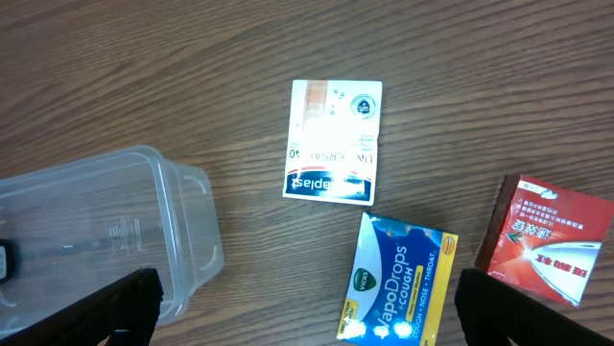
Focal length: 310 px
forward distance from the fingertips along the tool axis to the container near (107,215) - 223 millimetres
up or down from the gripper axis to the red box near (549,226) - down
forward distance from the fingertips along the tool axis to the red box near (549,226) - 134 millimetres
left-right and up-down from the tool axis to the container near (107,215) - left 223 millimetres; down 118 millimetres
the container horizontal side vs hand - left
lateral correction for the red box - right
